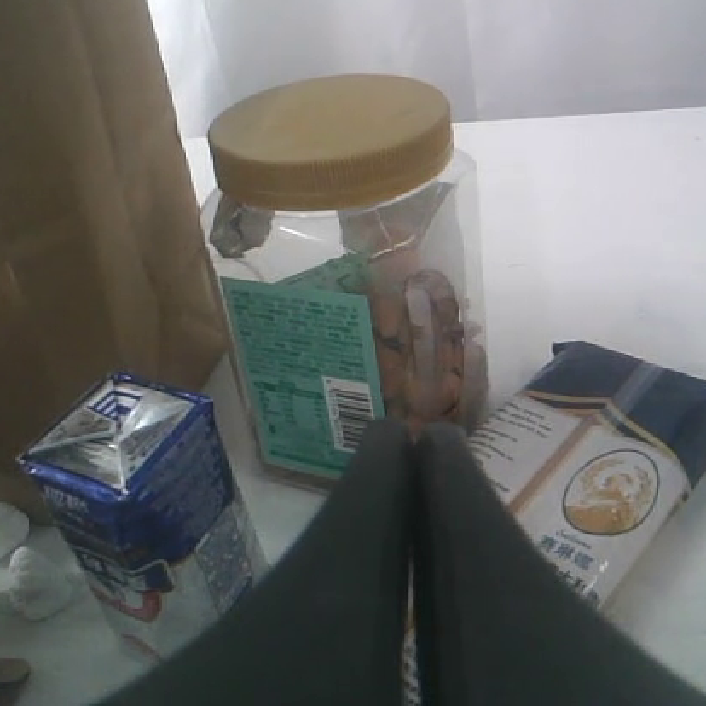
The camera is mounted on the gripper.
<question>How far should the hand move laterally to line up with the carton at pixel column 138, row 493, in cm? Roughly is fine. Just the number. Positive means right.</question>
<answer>-8</answer>
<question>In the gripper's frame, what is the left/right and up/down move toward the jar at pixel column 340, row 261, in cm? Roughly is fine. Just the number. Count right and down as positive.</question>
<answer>[-3, 4]</answer>
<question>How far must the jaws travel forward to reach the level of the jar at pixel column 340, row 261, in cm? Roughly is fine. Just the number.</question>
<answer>20</answer>
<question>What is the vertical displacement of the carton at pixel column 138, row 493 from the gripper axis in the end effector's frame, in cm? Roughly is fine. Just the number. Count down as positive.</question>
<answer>8</answer>
